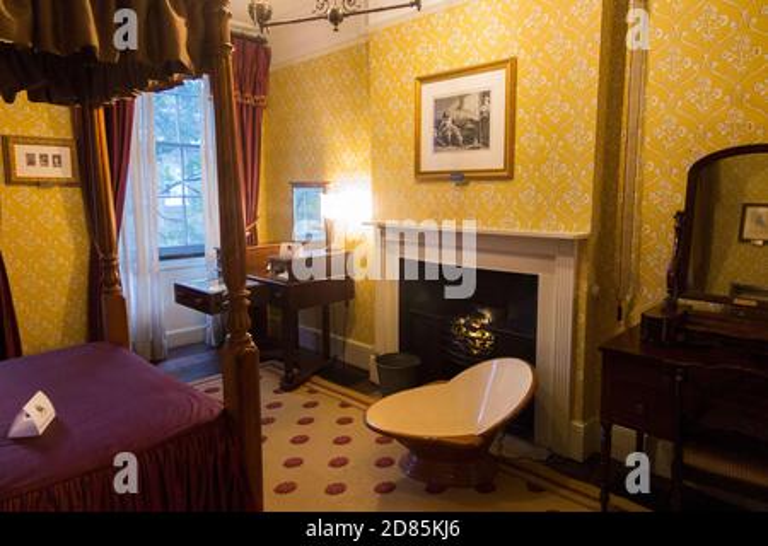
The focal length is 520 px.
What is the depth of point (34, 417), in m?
1.650
